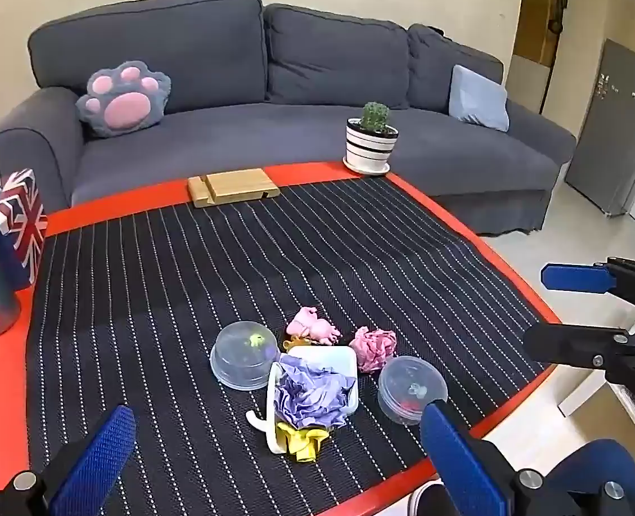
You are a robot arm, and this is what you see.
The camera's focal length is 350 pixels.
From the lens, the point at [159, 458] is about 20 cm away.
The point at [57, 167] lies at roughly 52 cm from the camera.
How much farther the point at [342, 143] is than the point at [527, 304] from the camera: 45 cm.
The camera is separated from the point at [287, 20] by 103 cm.
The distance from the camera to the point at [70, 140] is 64 cm.
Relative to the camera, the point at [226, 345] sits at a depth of 26 cm.
